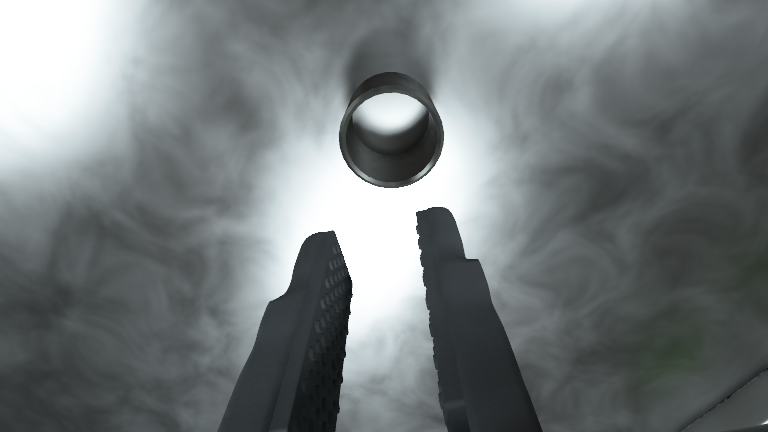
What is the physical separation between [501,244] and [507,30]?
14.0cm

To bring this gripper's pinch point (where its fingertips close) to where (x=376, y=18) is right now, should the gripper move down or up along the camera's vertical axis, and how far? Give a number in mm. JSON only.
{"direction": "up", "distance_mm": 115}

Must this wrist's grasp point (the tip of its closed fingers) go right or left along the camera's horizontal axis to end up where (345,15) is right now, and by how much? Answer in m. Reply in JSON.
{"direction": "left", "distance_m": 0.021}

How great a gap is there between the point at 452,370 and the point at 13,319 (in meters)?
0.405

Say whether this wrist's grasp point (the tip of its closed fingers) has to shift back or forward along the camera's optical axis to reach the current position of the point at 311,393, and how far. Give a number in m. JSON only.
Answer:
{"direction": "back", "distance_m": 0.065}

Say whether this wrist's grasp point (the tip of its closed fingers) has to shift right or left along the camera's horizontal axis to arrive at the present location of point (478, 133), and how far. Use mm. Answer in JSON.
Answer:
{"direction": "right", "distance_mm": 60}

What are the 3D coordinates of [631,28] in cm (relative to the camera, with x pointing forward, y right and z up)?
(23.5, 14.0, 10.6)

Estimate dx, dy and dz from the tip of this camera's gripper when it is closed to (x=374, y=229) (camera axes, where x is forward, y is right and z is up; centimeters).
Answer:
(14.6, -0.6, -0.5)

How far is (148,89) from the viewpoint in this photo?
0.251m

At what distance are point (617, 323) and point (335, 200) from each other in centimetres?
24.1

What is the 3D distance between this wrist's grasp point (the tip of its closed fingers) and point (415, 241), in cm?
15.3

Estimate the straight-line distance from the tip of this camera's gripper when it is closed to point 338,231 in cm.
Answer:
15.1

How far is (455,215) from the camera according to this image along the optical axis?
287 mm

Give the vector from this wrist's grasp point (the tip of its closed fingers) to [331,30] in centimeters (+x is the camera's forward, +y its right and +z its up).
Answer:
(9.0, -3.0, 11.0)

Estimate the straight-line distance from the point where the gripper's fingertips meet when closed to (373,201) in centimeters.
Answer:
13.8

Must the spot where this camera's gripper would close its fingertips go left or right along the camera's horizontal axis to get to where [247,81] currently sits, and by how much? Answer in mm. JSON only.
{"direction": "left", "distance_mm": 81}

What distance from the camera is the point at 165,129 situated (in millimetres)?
262

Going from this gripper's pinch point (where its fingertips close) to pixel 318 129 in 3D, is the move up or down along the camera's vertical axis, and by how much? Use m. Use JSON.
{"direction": "up", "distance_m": 0.059}

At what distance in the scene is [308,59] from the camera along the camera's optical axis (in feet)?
0.797

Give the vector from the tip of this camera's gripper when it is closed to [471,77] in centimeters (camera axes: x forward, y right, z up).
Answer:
(10.1, 5.2, 8.7)
